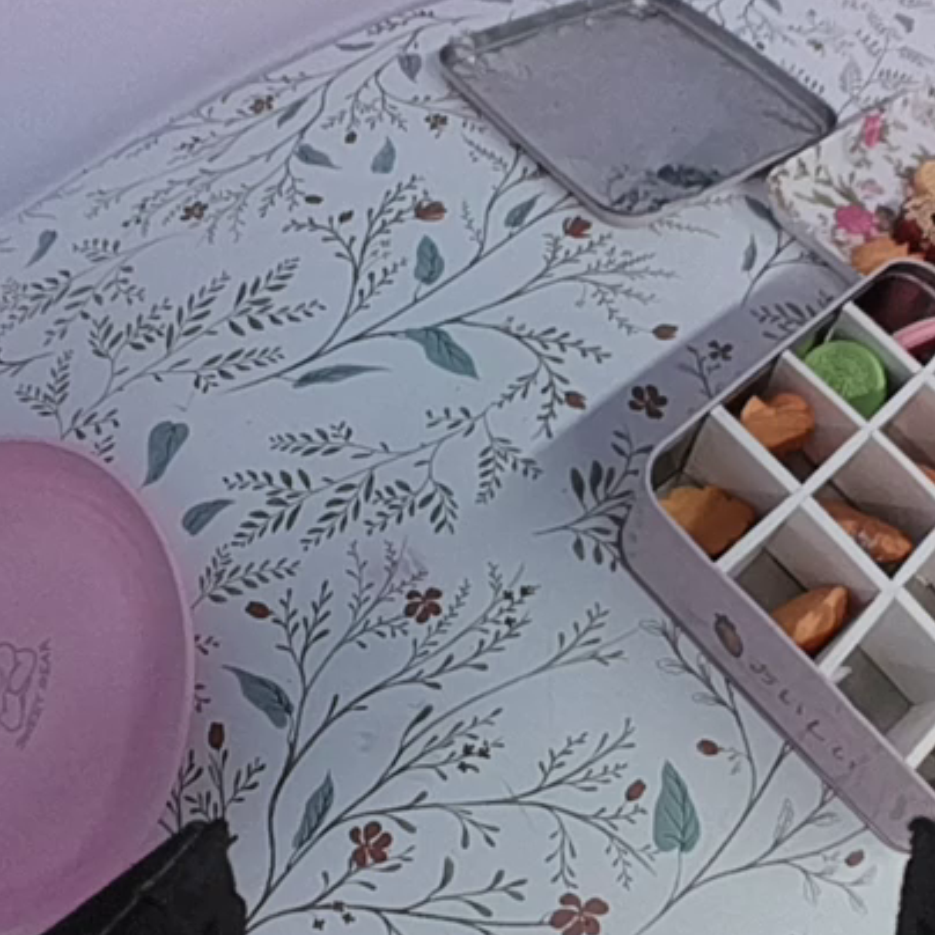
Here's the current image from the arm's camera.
The horizontal direction the shallow metal tray at column 628, row 93 must move in the image to reach the pink plate at column 15, row 637 is left.
best vertical move in the frame to get closer to the shallow metal tray at column 628, row 93: up
Distance to the camera of the pink plate at column 15, row 637, compared with the shallow metal tray at column 628, row 93: closer.
the on-screen vertical direction for getting the shallow metal tray at column 628, row 93 to the pink plate at column 15, row 637 is down
